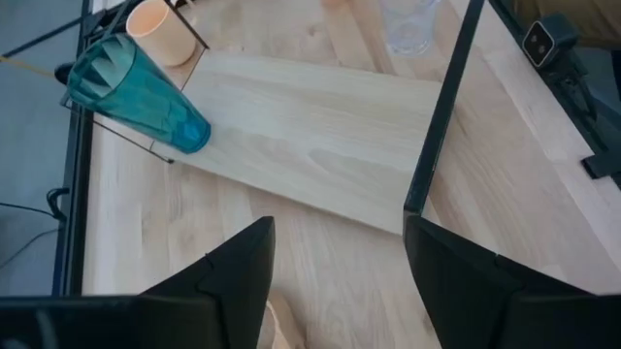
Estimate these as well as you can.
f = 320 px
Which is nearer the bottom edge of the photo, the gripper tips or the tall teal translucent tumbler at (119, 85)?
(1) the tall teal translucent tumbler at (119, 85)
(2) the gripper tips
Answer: (2)
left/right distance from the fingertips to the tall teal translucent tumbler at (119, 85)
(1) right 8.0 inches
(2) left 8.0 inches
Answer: (2)
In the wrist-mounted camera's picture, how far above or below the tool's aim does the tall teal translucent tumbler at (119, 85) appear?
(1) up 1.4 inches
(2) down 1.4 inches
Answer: (1)
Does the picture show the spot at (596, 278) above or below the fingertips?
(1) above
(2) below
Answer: (2)
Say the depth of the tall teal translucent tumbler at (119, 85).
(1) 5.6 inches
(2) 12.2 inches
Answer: (2)
